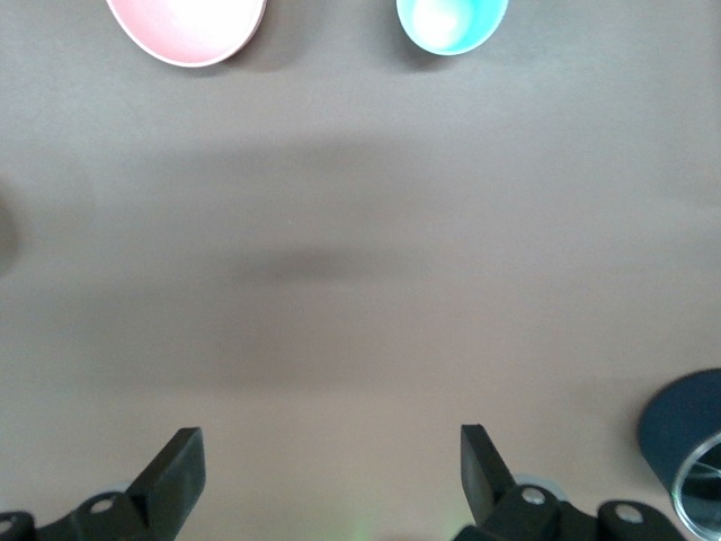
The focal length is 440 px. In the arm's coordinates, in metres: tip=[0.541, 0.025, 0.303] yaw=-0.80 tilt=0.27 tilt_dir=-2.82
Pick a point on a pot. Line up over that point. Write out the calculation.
Pot: pixel (687, 450)
Spot straight below the gripper: (384, 224)
Gap right in the image: about 0.307 m
Gap up in the image: about -0.209 m
Image right, in the arm's axes = (cos(yaw), sin(yaw)) = (cos(-0.80), sin(-0.80)) = (0.697, -0.717)
Image up, in the arm's axes = (-sin(yaw), cos(yaw)) = (0.717, 0.697)
Move = gap right * image right + gap up * image up = 0.307 * (0.697, -0.717) + (-0.209) * (0.717, 0.697) = (0.064, -0.366) m
Target = tip + move = (0.541, 0.025) + (0.064, -0.366) = (0.605, -0.341) m
Length of the move = sqrt(0.064^2 + (-0.366)^2) = 0.372 m
Lined up before the move (within 0.02 m)? 0.372 >= 0.02, so no
